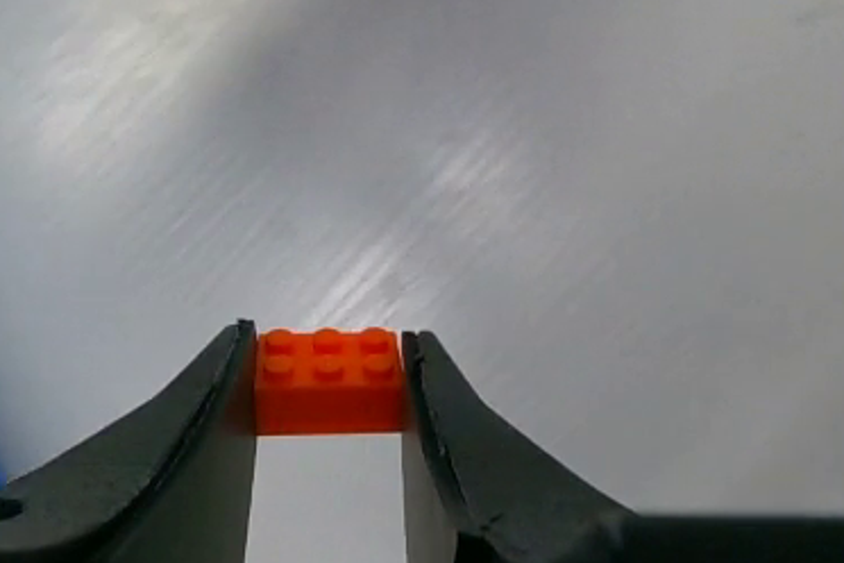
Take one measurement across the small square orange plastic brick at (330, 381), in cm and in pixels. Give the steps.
Real size ≈ 1.7 cm
Edges: (330, 330), (330, 432)
Apparent size = 432 − 330 = 102 px
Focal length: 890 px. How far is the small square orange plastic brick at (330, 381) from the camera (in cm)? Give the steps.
Depth = focal length × real size / apparent size = 890 × 1.7 / 102 = 14.8 cm
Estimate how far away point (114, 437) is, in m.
0.096
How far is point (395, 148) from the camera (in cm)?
25.4
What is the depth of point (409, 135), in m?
0.253
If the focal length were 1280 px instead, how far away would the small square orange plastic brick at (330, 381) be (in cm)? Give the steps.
Depth = focal length × real size / apparent size = 1280 × 1.7 / 102 = 21.3 cm
